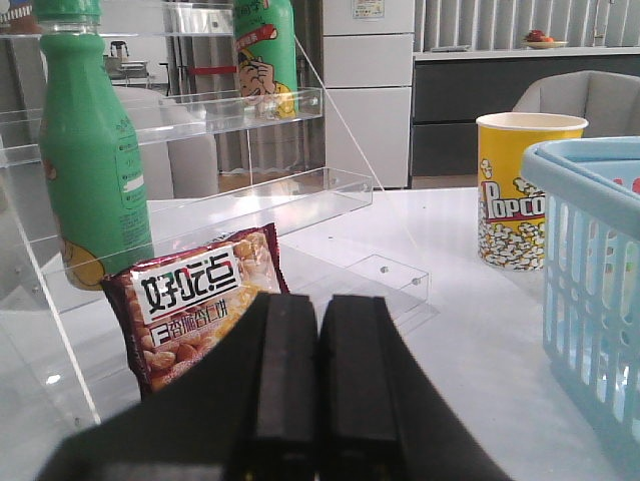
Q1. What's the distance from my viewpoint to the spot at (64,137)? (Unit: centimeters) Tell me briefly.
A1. The spot at (64,137) lies at roughly 32.6 centimeters from the camera.

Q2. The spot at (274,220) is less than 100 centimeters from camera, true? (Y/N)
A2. Y

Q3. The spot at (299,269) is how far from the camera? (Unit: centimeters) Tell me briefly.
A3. In camera coordinates, the spot at (299,269) has a depth of 62.8 centimeters.

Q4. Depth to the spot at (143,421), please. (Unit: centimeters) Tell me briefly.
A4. The spot at (143,421) has a depth from the camera of 6.7 centimeters.

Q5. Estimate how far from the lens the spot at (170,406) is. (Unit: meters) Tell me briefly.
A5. The range from the camera to the spot at (170,406) is 0.072 meters.

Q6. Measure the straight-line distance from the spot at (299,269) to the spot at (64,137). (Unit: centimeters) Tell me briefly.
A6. The distance from the spot at (299,269) to the spot at (64,137) is 35.0 centimeters.

